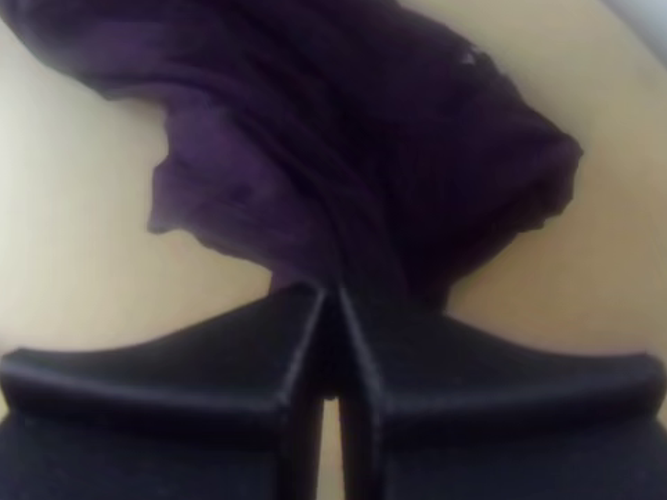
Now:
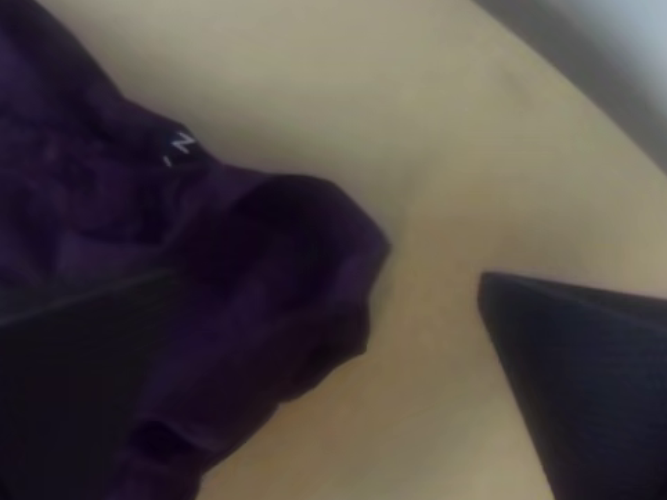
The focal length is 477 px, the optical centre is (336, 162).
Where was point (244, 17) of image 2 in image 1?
[489, 1]
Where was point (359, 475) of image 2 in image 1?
[550, 310]
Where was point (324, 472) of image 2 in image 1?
[529, 303]
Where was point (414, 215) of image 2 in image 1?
[590, 139]
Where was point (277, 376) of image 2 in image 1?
[538, 189]
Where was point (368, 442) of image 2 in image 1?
[558, 284]
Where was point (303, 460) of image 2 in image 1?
[517, 290]
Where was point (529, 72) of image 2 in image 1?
[653, 72]
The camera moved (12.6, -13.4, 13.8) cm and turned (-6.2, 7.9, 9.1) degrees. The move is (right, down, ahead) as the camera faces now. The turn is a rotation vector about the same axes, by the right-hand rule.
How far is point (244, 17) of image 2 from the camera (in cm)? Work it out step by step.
Same point in image 1: (489, 1)
Lens distortion: too large to triangulate
Estimated depth ≈ 30.8 cm
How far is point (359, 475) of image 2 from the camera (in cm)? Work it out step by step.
Same point in image 1: (550, 310)
Lens distortion: too large to triangulate
Estimated depth ≈ 24.5 cm
